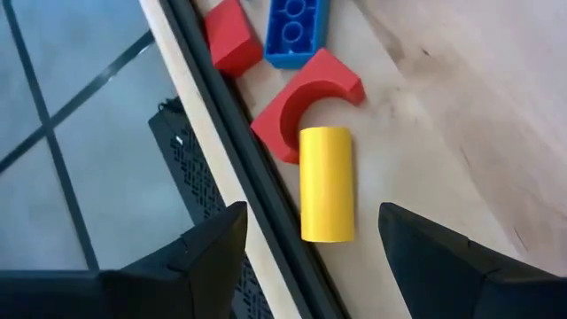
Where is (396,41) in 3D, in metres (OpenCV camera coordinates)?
(0.066, -0.072, 0.169)

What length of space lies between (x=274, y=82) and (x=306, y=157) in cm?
6.8

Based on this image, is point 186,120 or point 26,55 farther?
point 26,55

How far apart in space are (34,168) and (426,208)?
2079 mm

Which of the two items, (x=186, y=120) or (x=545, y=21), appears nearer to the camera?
(x=545, y=21)

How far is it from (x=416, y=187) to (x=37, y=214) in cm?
203.4

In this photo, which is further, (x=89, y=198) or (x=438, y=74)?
(x=89, y=198)

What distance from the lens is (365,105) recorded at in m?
0.172

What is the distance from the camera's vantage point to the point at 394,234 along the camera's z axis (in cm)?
8.9

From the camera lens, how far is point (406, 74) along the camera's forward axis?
166 millimetres

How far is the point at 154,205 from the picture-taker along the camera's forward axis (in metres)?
1.294

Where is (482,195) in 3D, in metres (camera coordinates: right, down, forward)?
(0.102, 0.017, 0.148)

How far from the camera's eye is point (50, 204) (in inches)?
60.42

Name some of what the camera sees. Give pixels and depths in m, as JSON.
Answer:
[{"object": "blue studded brick", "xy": [297, 32], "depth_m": 0.174}, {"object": "black table rail", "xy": [238, 168], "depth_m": 0.178}, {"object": "yellow cylinder block", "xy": [325, 184], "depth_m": 0.150}, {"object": "red arch block", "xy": [310, 96], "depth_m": 0.171}, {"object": "red wedge", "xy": [231, 35], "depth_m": 0.184}]

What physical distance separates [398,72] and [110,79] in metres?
1.635

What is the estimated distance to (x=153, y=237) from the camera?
4.208 ft

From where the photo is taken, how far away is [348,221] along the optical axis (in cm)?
15.1

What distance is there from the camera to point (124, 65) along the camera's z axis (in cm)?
141.5
